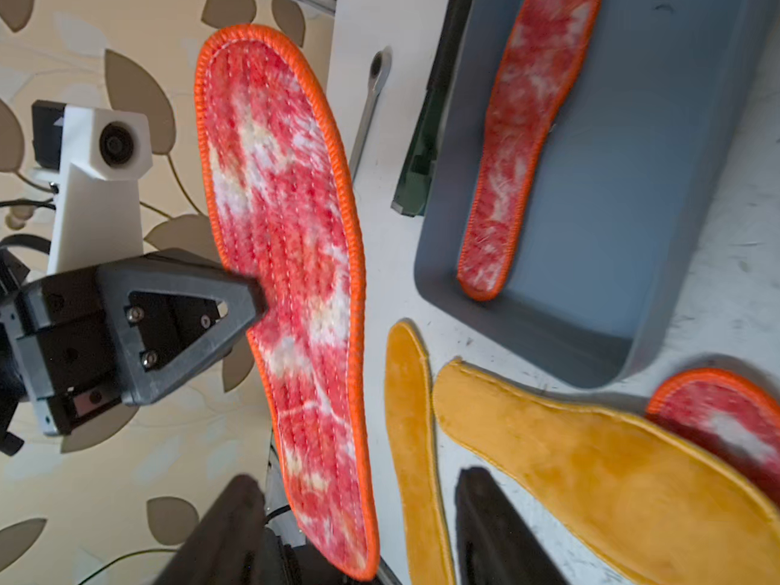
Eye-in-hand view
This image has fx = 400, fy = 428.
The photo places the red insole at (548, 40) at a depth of 28.6 centimetres.
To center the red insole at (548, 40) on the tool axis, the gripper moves 13.7 centimetres right and 9.4 centimetres up.
